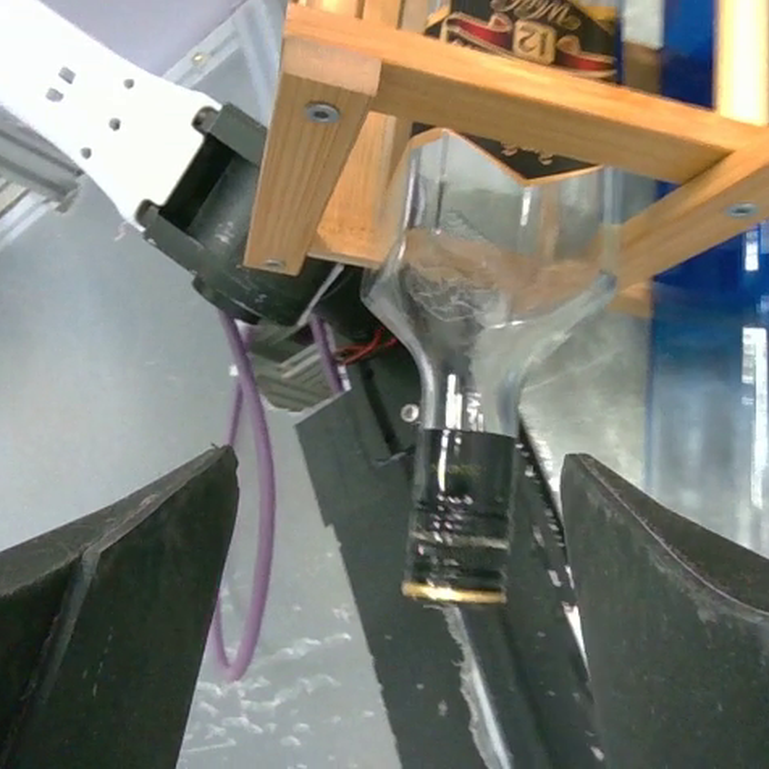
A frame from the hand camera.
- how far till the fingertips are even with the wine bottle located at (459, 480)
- 0.020m
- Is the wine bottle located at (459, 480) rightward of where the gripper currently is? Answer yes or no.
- yes
